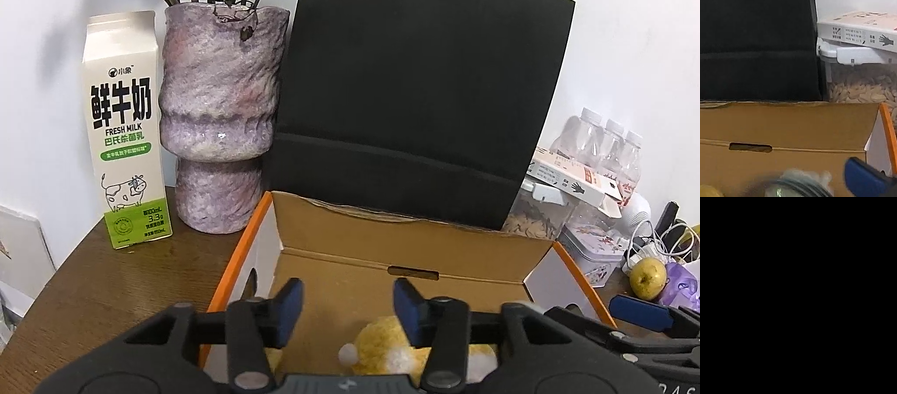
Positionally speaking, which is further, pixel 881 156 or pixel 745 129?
pixel 745 129

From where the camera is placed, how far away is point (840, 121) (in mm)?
305

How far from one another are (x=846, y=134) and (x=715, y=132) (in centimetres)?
17.0

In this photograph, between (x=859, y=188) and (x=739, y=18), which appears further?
(x=739, y=18)

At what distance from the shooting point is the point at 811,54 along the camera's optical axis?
28.8cm

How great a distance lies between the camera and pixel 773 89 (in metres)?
0.32

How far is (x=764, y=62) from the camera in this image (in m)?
0.30

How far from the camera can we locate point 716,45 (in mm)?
303

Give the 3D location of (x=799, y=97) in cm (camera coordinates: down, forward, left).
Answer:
(-0.1, 31.5, -0.1)

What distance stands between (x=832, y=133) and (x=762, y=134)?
0.287 ft

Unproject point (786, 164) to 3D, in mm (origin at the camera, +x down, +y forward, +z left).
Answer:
(79, 313, 13)

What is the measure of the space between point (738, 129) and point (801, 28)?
149 mm

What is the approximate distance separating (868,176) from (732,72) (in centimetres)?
23.9

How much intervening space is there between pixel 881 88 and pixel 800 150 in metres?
0.13

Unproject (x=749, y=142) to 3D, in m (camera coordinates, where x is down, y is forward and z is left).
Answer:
(0.057, 0.342, 0.063)

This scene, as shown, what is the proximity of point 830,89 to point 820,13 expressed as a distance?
128 mm

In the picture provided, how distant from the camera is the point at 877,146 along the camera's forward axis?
0.885ft

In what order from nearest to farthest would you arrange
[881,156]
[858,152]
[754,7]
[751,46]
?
[881,156] → [754,7] → [751,46] → [858,152]

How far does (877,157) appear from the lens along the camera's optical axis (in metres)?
0.26

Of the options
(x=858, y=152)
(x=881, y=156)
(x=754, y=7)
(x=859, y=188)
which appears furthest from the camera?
(x=858, y=152)

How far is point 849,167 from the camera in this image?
131 mm

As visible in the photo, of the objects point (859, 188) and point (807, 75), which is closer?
point (859, 188)

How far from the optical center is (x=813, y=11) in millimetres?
277
